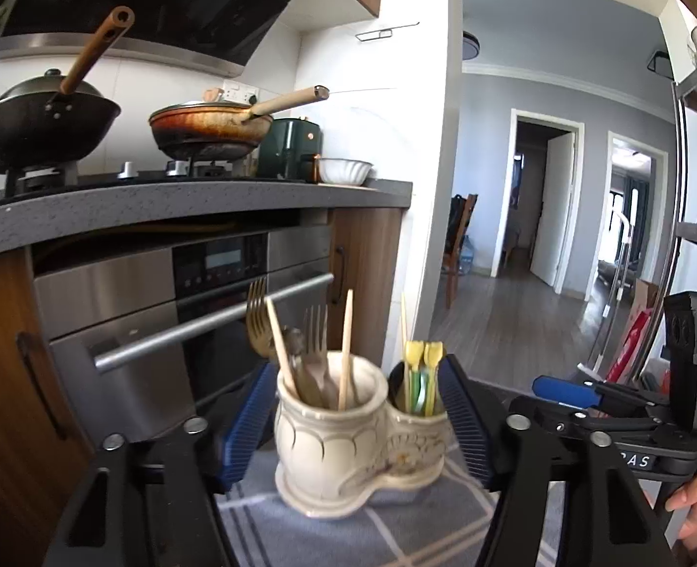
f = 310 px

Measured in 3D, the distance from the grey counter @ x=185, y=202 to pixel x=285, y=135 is 30.9 in.
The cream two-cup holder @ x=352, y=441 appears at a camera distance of 7.8 in.
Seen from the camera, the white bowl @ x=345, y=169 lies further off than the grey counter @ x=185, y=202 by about 23.7 in.
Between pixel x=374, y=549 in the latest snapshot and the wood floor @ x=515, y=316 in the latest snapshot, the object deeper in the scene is the wood floor @ x=515, y=316 in the latest snapshot.
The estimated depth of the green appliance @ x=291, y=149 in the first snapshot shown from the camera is 39.7 in.
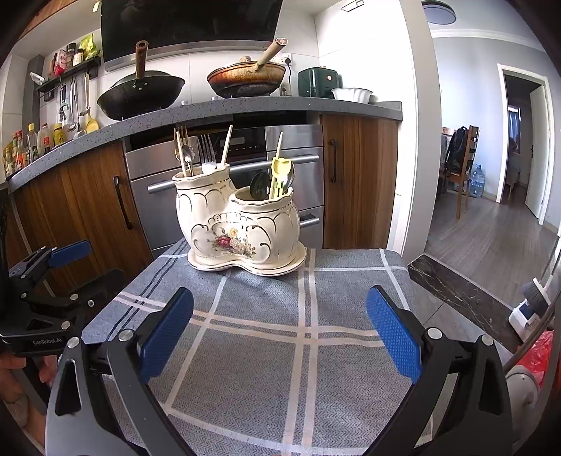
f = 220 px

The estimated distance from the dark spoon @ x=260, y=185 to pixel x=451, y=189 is 120.5 in.
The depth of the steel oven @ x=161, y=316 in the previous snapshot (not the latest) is 14.3 in.
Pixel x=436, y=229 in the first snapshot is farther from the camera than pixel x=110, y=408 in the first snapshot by 30.7 in.
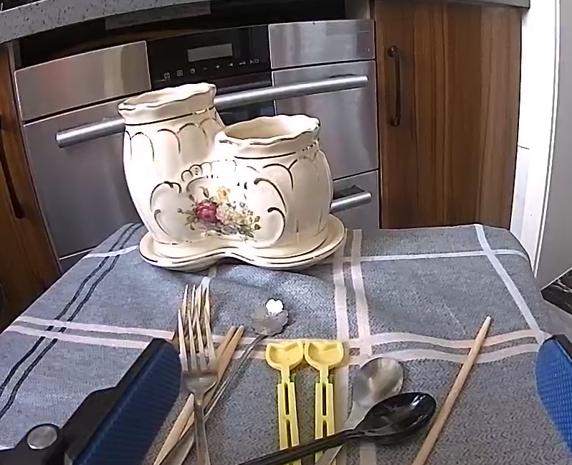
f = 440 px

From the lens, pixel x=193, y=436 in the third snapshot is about 8.8 in away.
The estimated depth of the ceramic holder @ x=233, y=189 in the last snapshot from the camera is 12.9 in.
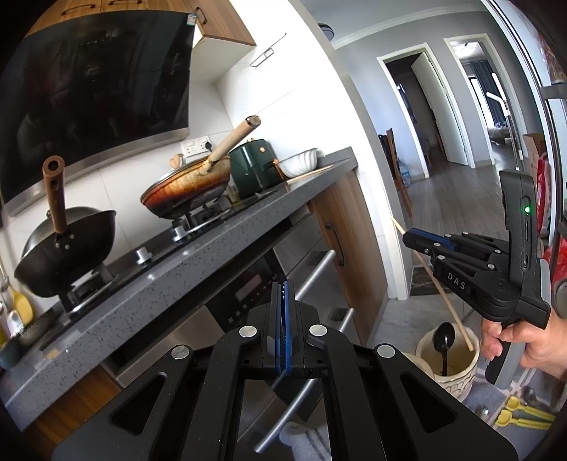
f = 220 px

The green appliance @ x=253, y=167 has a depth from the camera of 38.4 in.
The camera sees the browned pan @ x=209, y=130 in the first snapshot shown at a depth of 21.1 in.
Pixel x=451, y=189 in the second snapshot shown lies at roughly 85.7 in from the camera.
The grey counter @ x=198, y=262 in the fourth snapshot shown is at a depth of 11.9 in.
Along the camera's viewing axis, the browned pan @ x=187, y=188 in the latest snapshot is 20.6 in out.
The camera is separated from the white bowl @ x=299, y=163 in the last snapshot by 33.8 in.
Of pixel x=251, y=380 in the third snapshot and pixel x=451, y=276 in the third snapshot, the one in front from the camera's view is pixel x=251, y=380 in the third snapshot.
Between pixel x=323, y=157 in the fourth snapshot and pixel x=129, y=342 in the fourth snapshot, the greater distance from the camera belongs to pixel x=323, y=157 in the fourth snapshot.
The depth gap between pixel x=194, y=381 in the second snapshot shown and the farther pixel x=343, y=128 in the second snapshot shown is 20.1 in.
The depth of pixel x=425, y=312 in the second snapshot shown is 28.9 in.
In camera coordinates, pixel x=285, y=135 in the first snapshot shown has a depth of 39.0 in.
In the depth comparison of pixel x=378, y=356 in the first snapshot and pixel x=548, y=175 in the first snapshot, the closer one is pixel x=378, y=356 in the first snapshot.
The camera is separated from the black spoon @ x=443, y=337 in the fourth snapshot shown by 7.2 in.
